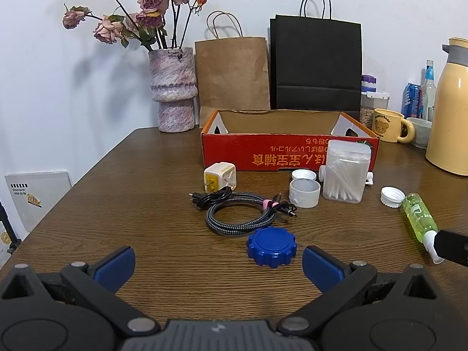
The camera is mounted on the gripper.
the blue lid at pixel 272,246_width:
53 millimetres.
nearest pick (the brown bag at pixel 231,66, the red cardboard box at pixel 270,139):
The red cardboard box.
the blue lid at pixel 272,246 range from camera:
266 millimetres.
